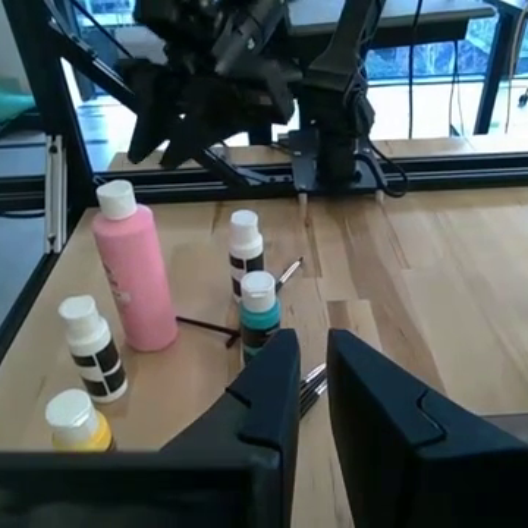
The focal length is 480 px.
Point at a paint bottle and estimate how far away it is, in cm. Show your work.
Location: (258, 310)
Edge pixels: (239, 318), (279, 318)
Span in pixels = 279 - 239 = 40 px
Real span ≈ 3.2 cm
Depth = focal length × real span / span in pixels = 480 × 3.2 / 40 = 38.4 cm
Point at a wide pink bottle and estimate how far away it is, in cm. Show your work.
Location: (122, 226)
Edge pixels: (105, 272), (161, 259)
Span in pixels = √((161 - 105)² + (272 - 259)²) = 57 px
Real span ≈ 4.7 cm
Depth = focal length × real span / span in pixels = 480 × 4.7 / 57 = 39.6 cm
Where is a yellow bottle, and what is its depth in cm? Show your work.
Location: (77, 423)
Edge pixels: (52, 430), (103, 416)
Span in pixels = √((103 - 52)² + (430 - 416)²) = 53 px
Real span ≈ 3.0 cm
Depth = focal length × real span / span in pixels = 480 × 3.0 / 53 = 27.2 cm
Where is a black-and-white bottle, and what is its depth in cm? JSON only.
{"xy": [245, 241], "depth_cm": 45.4}
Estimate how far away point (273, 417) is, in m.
0.07
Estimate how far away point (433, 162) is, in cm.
71.8
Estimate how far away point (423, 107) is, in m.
3.17
